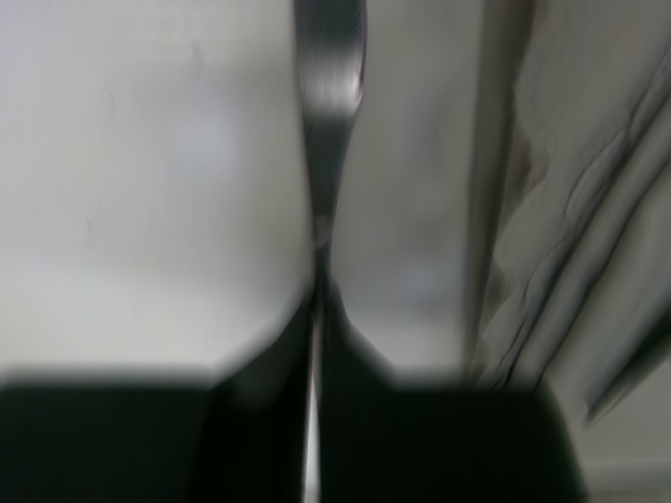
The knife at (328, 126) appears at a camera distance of 9.8 centimetres.
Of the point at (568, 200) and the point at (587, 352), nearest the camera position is the point at (568, 200).
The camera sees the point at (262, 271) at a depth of 13.5 centimetres.
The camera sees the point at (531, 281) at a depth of 11.7 centimetres.
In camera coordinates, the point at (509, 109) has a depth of 9.3 centimetres.
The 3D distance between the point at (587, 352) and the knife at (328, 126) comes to 11.7 centimetres.
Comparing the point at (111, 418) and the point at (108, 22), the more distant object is the point at (108, 22).
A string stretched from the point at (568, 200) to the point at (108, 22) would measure 10.7 centimetres.
